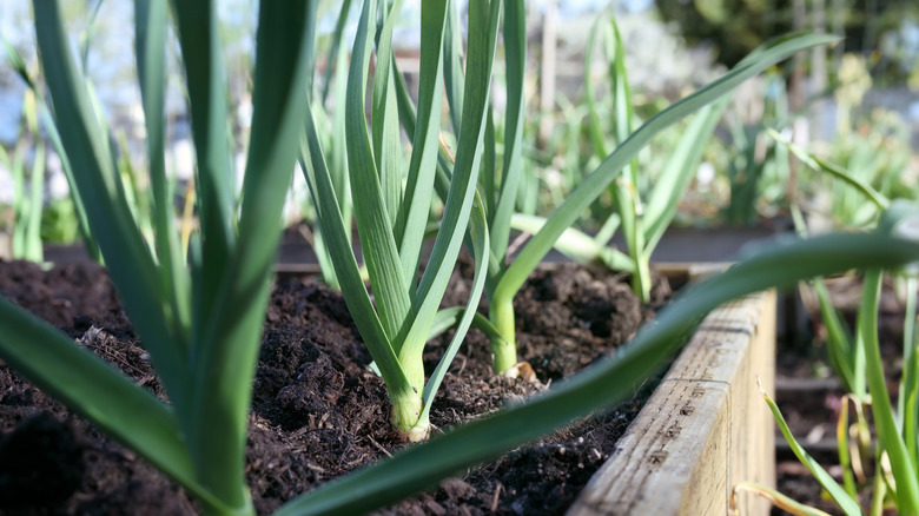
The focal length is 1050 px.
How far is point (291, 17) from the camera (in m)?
0.484
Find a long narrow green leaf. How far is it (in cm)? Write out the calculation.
Location: (632, 150)
Edge pixels: (493, 296), (820, 34)
Apparent span = sqrt((820 - 493)**2 + (296 - 34)**2) = 419 px
Real span ~ 31.0 cm
Distance from the camera = focal length * real span / apparent span = 1050 * 31.0 / 419 = 77.7 cm
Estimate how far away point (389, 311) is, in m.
0.707
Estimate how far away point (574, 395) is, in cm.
51.7
